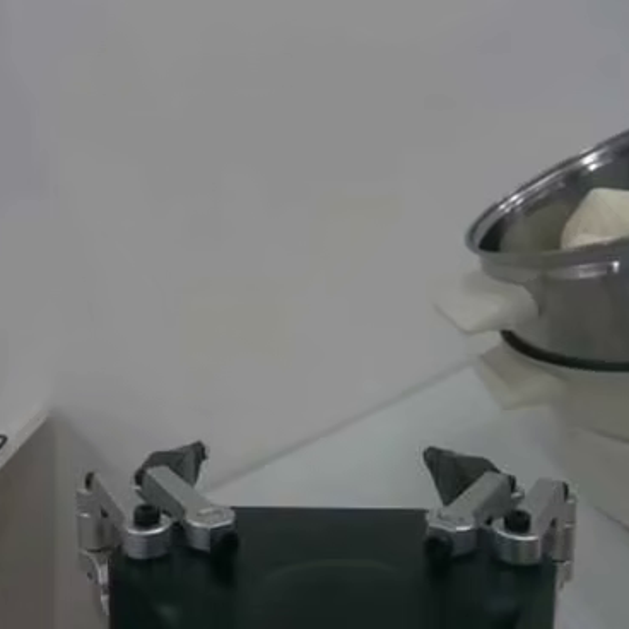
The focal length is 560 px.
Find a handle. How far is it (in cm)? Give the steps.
Position in the image: (487, 305)
Edges: (460, 328), (514, 284)
Size in pixels = √((514 - 460)² + (328 - 284)²) = 70 px
Actual size ≈ 4.5 cm
Distance = focal length · actual size / size in pixels = 560 · 4.5 / 70 = 36.0 cm
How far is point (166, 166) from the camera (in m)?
0.66
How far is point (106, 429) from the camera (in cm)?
73.6
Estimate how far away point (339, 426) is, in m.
0.73
